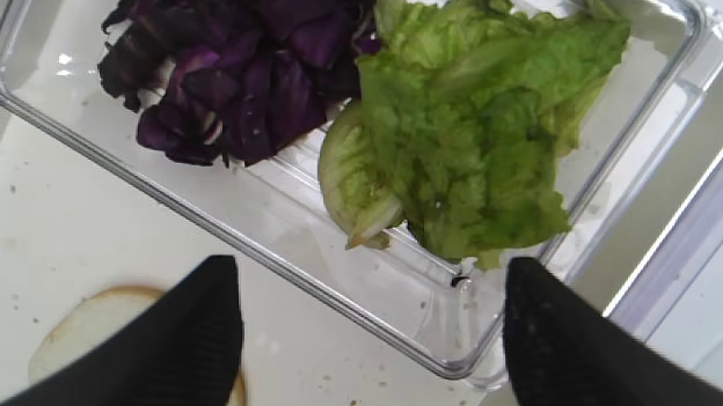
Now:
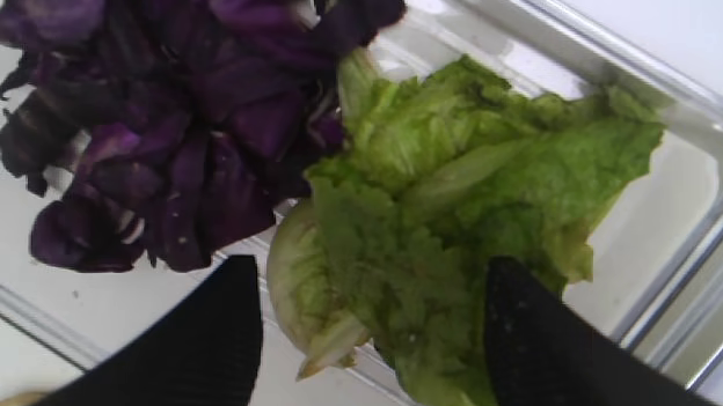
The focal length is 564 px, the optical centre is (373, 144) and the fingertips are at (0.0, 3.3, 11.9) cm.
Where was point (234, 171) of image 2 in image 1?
[296, 76]
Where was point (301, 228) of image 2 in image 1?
[347, 129]
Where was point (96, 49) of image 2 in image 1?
out of view
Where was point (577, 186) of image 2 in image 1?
[565, 75]
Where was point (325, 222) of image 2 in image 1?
[369, 103]
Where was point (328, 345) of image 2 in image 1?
[370, 221]
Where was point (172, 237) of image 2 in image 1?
[247, 131]
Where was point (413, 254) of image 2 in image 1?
[438, 128]
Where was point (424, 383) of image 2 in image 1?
[448, 239]
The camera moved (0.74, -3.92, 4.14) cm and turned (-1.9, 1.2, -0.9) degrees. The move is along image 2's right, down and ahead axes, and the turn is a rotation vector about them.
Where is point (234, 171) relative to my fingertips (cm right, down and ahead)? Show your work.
Match in image 1: (296, 76)
Lens distortion: small
With the camera's turn undone = (296, 76) rotated by (1.9, -1.2, 0.9) degrees = (285, 55)
Disparity in y = 55 − 171 = -116 px
Pixels from centre = 55 − 144 = -89 px
Depth = (focal length × move down − pixels from centre × move ahead) / disparity = (564 × (-3.92) − (-89) × 4.14) / (-116) = (-2210.88 − (-368.46)) / (-116) = -1842.42 / (-116) = 15.9 cm
Right of the camera = (x − centre x) × depth / focal length = (234 − 373) × 15.9 / 564 = -3.9 cm
Down from the camera = (y − centre y) × depth / focal length = (171 − 144) × 15.9 / 564 = 0.8 cm
Offset = (right, down, depth) − fingertips = (-3.9, 0.8, 15.9) − (0.0, 3.3, 11.9) = (-3.9, -2.5, 4.0) cm
Between the fingers? no
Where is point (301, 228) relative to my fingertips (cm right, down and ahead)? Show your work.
Match in image 1: (347, 129)
Lens distortion: small
With the camera's turn undone = (347, 129) rotated by (1.9, -1.2, 0.9) degrees = (335, 110)
Disparity in y = 110 − 228 = -118 px
Pixels from centre = 110 − 144 = -34 px
Depth = (focal length × move down − pixels from centre × move ahead) / disparity = (564 × (-3.92) − (-34) × 4.14) / (-118) = (-2210.88 − (-140.76)) / (-118) = -2070.12 / (-118) = 17.5 cm
Right of the camera = (x − centre x) × depth / focal length = (301 − 373) × 17.5 / 564 = -2.2 cm
Down from the camera = (y − centre y) × depth / focal length = (228 − 144) × 17.5 / 564 = 2.6 cm
Offset = (right, down, depth) − fingertips = (-2.2, 2.6, 17.5) − (0.0, 3.3, 11.9) = (-2.2, -0.7, 5.6) cm
Between the fingers? no
